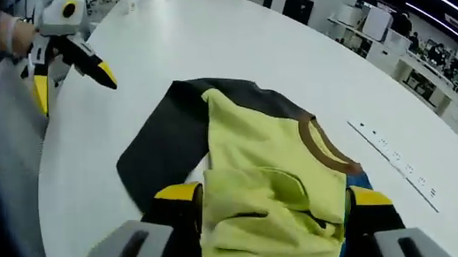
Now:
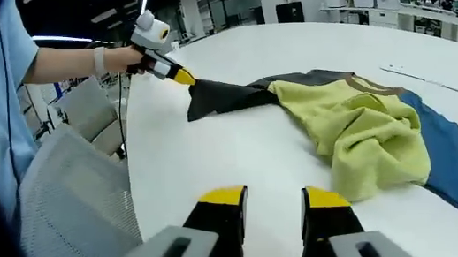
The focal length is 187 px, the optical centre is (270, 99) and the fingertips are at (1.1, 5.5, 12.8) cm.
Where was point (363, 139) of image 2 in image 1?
[244, 250]
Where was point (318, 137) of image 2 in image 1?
[209, 200]
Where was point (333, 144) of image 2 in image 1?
[216, 223]
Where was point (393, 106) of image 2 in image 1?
[322, 205]
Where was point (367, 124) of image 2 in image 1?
[261, 230]
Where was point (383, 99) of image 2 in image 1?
[315, 187]
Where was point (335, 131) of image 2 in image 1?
[226, 209]
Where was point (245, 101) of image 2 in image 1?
[174, 96]
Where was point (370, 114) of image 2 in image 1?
[272, 221]
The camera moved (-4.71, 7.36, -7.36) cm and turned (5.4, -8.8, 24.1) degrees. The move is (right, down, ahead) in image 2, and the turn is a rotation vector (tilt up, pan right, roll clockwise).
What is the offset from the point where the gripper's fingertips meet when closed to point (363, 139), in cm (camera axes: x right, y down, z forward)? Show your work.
Same point in image 1: (244, 250)
Lens distortion: too large to triangulate
Estimated depth ~ 16.3 cm
Right of the camera ~ 9.1 cm
Down from the camera ~ 3.9 cm
Offset = (right, down, depth) - fingertips = (9.1, 3.9, 16.3) - (1.1, 5.5, 12.8) = (8.0, -1.6, 3.5) cm
Between the fingers? no
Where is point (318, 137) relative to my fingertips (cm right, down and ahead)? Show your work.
Same point in image 1: (209, 200)
Lens distortion: too large to triangulate
Estimated depth ~ 21.4 cm
Right of the camera ~ 5.8 cm
Down from the camera ~ 4.6 cm
Offset = (right, down, depth) - fingertips = (5.8, 4.6, 21.4) - (1.1, 5.5, 12.8) = (4.7, -0.9, 8.6) cm
Between the fingers? no
